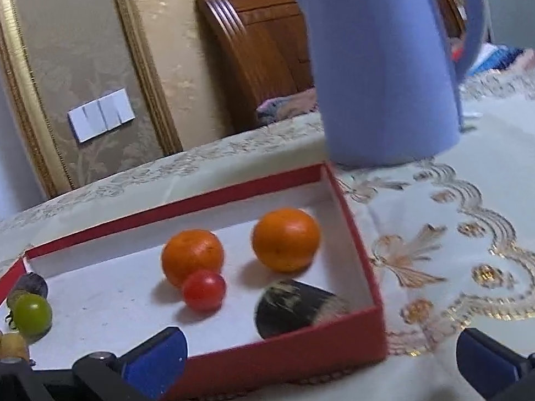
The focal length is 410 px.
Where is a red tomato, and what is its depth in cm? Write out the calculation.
Position in the image: (204, 291)
Opposite edges: (198, 315), (206, 270)
Apparent size = √((206 - 198)² + (315 - 270)²) = 46 px
Real size ≈ 2.8 cm
Depth = focal length · real size / apparent size = 410 · 2.8 / 46 = 25.0 cm
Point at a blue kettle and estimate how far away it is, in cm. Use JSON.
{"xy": [383, 59], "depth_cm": 35.9}
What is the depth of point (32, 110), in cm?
78.5
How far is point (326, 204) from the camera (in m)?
0.335
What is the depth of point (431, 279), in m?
0.226
